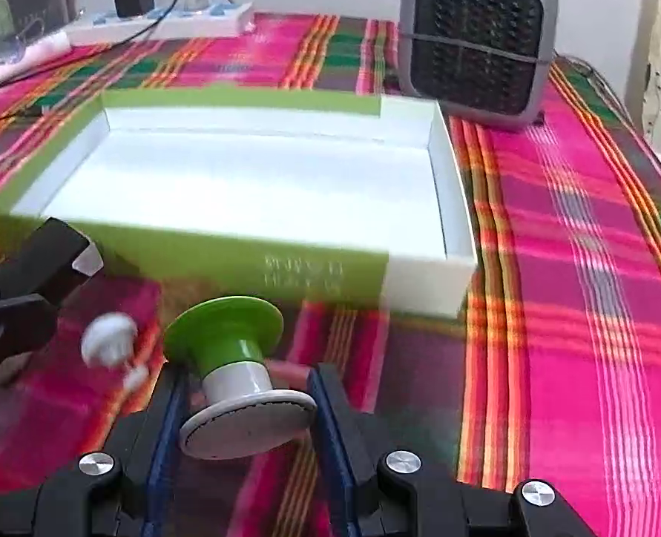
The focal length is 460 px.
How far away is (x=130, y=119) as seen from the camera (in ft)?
0.984

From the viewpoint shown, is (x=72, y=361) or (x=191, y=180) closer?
(x=72, y=361)

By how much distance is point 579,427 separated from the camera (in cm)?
16.8

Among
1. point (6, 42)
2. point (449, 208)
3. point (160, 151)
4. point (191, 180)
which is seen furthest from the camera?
point (6, 42)

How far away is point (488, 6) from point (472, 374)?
24.4 cm

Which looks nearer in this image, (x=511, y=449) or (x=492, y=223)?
(x=511, y=449)

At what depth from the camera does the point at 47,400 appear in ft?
0.522

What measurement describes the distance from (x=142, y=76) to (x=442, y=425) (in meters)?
0.396

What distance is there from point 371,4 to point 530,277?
52.4 centimetres

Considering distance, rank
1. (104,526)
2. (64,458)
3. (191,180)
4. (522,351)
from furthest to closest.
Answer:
(191,180)
(522,351)
(64,458)
(104,526)

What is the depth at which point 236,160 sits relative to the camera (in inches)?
11.06

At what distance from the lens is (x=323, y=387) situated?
0.355ft

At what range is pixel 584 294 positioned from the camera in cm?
22.0

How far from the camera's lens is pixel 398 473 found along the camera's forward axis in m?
0.079

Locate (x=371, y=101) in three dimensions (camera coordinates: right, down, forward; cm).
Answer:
(2.9, -10.7, 28.2)

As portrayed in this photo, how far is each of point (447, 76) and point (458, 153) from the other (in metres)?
0.062

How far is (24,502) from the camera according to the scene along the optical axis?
0.203ft

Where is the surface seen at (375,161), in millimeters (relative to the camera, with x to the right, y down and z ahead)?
(30, -68, 287)

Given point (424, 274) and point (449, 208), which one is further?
point (449, 208)

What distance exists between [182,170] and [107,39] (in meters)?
0.351

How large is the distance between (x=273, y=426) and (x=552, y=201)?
0.822ft

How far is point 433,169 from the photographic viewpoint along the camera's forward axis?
0.935ft

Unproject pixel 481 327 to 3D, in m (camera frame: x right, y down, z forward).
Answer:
(0.071, 0.027, 0.203)
